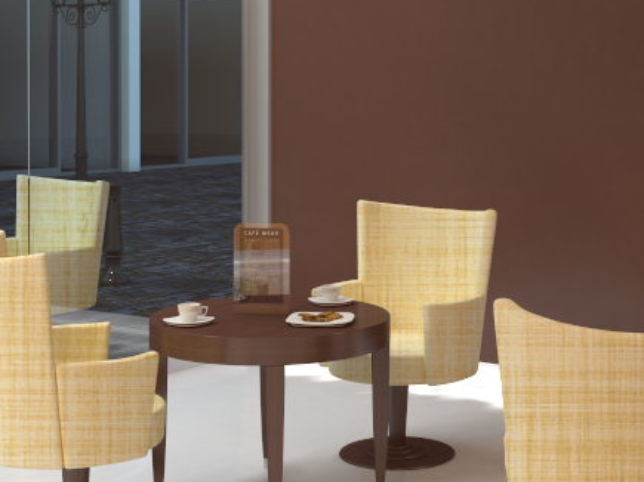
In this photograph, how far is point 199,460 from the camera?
5478 mm

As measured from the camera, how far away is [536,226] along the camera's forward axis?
6499 mm

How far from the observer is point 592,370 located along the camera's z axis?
2.89 metres

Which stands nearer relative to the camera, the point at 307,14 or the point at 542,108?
the point at 542,108

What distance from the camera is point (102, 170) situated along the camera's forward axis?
21.6 feet

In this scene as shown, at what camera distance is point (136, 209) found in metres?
6.79

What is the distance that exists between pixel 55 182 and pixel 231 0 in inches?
62.1

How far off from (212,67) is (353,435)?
2357 millimetres

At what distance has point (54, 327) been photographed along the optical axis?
4736 millimetres

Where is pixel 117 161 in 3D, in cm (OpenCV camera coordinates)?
(-102, -40, 666)

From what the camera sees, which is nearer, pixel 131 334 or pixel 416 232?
pixel 416 232

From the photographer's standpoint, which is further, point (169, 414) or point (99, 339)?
point (169, 414)

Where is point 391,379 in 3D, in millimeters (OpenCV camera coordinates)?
(275, 536, 5195)

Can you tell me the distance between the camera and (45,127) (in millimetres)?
6263

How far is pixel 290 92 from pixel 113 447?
3.53 meters

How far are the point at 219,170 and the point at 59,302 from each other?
4.20 ft

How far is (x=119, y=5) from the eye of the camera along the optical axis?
21.6ft

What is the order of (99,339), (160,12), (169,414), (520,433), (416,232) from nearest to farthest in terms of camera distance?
(520,433), (99,339), (416,232), (169,414), (160,12)

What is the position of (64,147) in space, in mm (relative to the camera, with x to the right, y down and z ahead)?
(-1225, -454, 6367)

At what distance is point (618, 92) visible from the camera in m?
6.13

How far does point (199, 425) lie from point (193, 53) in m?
2.08

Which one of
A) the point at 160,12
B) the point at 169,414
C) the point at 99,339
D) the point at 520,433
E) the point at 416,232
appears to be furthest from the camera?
the point at 160,12

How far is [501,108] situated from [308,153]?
4.12 feet
